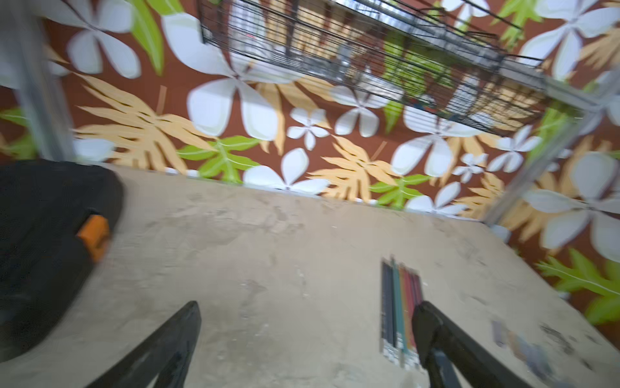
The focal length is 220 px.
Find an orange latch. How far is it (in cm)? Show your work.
Pixel: (93, 233)
Edges: (80, 228), (107, 244)
Apparent size = √((107 − 80)² + (244 − 228)²) = 31 px
Actual size ≈ 4.1 cm
Depth = focal length × actual size ÷ apparent size = 220 × 4.1 ÷ 31 = 29.1 cm
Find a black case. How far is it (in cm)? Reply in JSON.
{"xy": [52, 194], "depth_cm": 28.5}
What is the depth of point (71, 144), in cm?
44.1
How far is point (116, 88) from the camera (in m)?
0.413
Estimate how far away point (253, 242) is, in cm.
40.7
